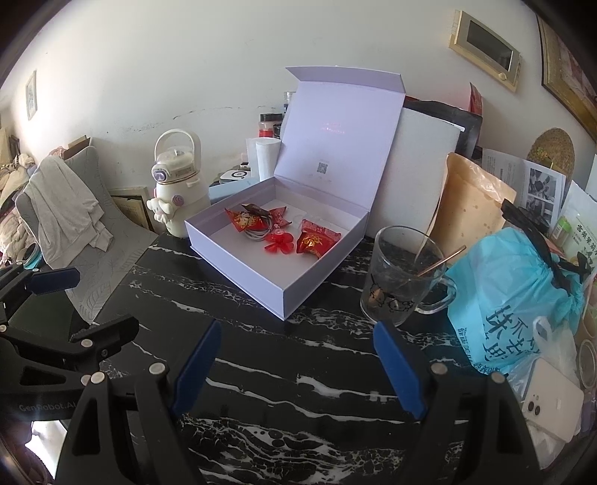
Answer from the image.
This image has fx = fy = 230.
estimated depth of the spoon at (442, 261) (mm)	217
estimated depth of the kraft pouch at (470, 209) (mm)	272
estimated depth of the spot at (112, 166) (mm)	736
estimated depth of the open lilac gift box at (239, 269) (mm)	290
